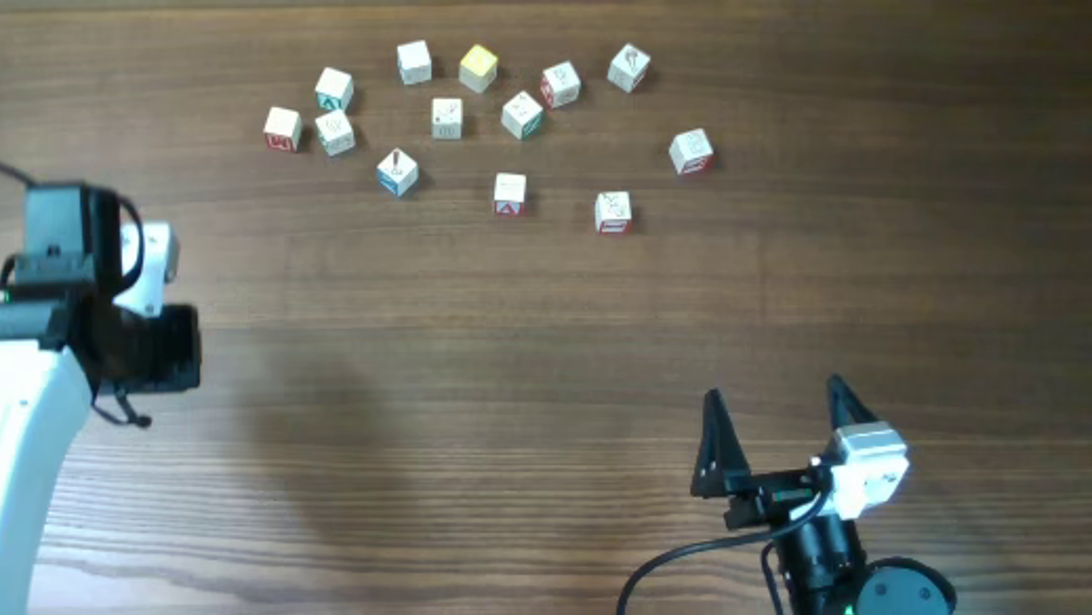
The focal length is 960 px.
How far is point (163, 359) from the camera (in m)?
0.72
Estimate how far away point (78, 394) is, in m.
0.54
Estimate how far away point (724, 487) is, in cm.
67.6
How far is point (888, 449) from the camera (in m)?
0.69
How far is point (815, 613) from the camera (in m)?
0.66
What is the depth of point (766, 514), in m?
0.69
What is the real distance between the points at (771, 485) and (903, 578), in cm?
10.8
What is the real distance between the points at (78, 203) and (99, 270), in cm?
4.6
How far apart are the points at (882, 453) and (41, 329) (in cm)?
57.1
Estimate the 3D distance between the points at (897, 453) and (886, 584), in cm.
14.0
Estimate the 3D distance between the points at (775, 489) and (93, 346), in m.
0.46
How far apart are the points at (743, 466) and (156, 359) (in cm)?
43.0
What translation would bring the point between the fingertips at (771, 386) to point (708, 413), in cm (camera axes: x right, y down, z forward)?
-5.1, 2.1, -0.7
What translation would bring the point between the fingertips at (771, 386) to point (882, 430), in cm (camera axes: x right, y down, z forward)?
6.7, 3.2, -3.7
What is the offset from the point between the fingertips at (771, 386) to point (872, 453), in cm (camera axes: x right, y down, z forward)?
6.2, 4.9, -3.3
